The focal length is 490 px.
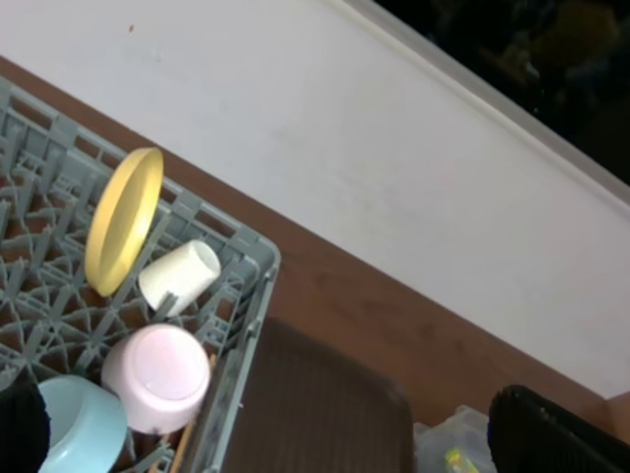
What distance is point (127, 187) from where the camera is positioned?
506 mm

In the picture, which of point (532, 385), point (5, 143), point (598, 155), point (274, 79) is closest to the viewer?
point (5, 143)

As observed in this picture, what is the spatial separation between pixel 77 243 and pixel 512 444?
0.631 m

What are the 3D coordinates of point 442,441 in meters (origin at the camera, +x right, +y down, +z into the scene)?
(0.199, 0.324, 0.796)

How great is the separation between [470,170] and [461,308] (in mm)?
336

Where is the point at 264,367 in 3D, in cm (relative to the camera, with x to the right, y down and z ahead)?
(-7.4, 18.6, 69.4)

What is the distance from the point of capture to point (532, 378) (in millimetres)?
1075

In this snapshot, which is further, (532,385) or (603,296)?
(532,385)

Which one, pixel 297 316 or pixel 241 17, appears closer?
pixel 241 17

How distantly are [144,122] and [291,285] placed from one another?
1.221 feet

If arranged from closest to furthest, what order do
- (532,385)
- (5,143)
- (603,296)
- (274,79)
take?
(5,143), (274,79), (603,296), (532,385)

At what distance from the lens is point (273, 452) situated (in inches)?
24.66

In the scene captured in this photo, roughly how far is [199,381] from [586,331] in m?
0.852

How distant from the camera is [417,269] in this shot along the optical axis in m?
0.976

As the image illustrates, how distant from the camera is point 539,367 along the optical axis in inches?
43.87

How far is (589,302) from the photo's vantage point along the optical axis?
0.989 m

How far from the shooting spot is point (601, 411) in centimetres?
114.8

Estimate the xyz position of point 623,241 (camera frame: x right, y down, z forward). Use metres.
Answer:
(0.517, 0.009, 0.885)

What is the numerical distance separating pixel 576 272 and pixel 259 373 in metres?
0.620

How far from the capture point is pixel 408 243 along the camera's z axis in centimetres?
93.3

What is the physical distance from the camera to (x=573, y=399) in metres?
1.110

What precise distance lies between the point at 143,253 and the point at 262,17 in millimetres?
367
